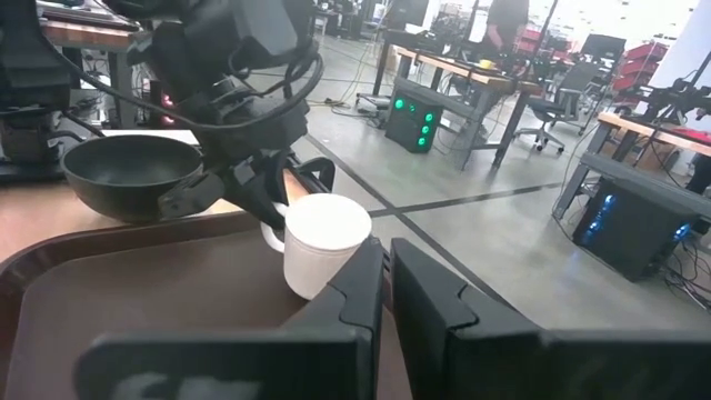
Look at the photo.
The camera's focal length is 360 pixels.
To line up on the tray located at (132, 295), the camera view shows the gripper should go down.
Aligning the TCP with the tray located at (132, 295) requires a shift to the left.
Distance from the fingertips to the mug located at (322, 250): 23.8 cm.
